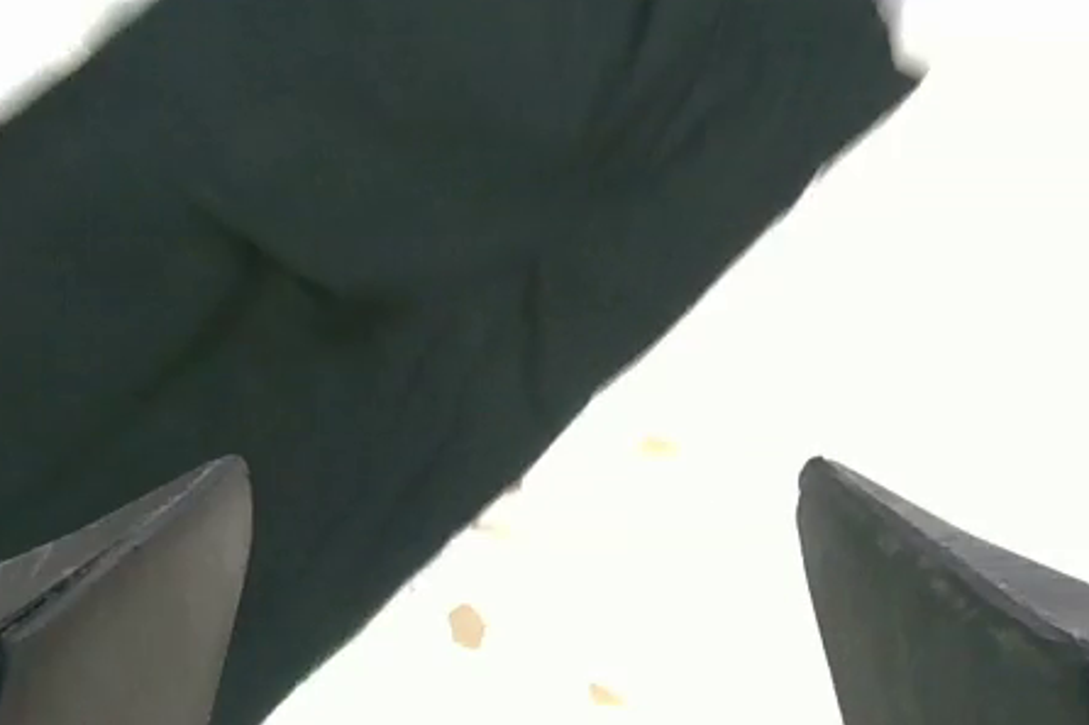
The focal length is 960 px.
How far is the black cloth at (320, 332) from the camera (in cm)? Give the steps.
Real size ~ 24.5 cm
Edges: (71, 76), (486, 502)
Apparent size = sqrt((486 - 71)**2 + (502 - 76)**2) = 595 px
Distance from the camera = focal length * real size / apparent size = 960 * 24.5 / 595 = 39.5 cm
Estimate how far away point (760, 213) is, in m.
0.42
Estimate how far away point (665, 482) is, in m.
0.41
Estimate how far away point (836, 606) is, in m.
0.13
